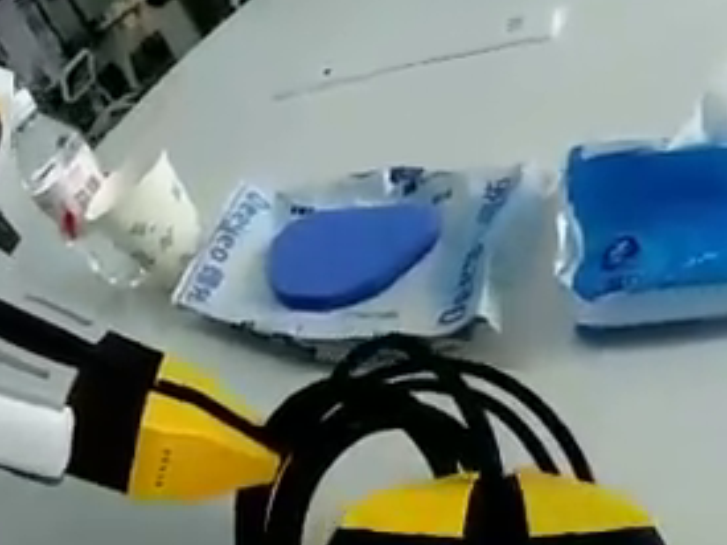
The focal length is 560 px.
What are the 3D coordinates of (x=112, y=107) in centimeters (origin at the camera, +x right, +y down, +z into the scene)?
(-218.9, -131.5, 427.0)

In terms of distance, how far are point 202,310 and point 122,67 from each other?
4.691 meters

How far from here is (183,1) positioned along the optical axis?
3.619 meters

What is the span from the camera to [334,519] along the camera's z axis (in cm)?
22.4

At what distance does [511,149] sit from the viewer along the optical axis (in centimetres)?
33.3

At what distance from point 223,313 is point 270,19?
2.418 feet

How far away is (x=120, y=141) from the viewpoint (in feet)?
2.675

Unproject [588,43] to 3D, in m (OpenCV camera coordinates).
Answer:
(0.168, -0.177, 0.380)

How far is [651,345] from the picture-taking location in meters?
0.203

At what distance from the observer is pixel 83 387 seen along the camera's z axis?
0.465 feet

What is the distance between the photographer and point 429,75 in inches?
17.89

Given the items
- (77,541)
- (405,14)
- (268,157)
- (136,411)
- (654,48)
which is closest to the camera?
(136,411)

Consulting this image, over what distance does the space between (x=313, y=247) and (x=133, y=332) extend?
17.5cm

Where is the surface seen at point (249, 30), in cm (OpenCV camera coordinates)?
(-21.7, -41.8, 91.5)

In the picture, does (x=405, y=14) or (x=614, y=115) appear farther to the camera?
(x=405, y=14)

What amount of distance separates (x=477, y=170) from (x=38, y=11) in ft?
19.034

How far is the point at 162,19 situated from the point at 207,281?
4.229 metres

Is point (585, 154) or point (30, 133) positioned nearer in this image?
point (585, 154)

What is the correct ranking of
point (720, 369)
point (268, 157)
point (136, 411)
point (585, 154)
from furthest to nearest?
point (268, 157), point (585, 154), point (720, 369), point (136, 411)

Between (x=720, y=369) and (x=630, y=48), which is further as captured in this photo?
(x=630, y=48)

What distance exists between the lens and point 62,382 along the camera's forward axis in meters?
0.139

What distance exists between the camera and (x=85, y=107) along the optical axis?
13.933ft

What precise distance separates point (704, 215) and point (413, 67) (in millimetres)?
344
